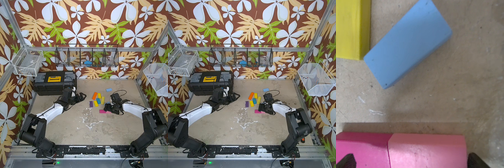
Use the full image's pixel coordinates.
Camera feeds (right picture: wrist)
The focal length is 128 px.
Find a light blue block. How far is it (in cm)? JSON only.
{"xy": [407, 42], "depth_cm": 8.8}
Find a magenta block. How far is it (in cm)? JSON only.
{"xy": [362, 152], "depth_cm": 11.2}
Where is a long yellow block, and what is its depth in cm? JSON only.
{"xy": [349, 15], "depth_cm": 9.6}
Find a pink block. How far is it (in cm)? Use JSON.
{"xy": [427, 158], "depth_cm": 9.6}
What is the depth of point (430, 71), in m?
0.101
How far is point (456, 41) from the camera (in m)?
0.092
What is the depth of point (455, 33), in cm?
9.1
